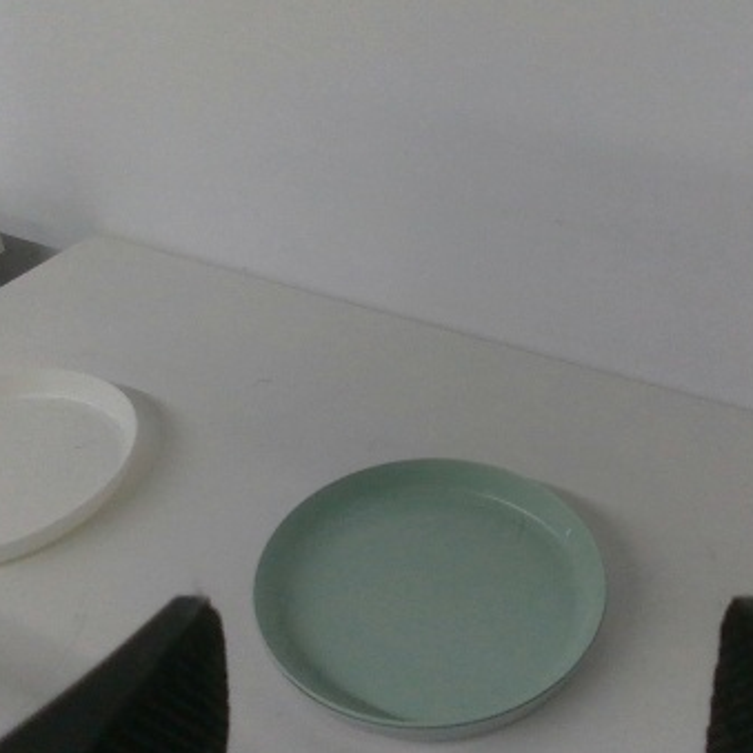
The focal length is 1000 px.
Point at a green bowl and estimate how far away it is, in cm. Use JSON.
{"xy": [432, 594], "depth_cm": 53.4}
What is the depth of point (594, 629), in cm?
49.7
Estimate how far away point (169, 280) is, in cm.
82.3
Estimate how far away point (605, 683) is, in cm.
49.9
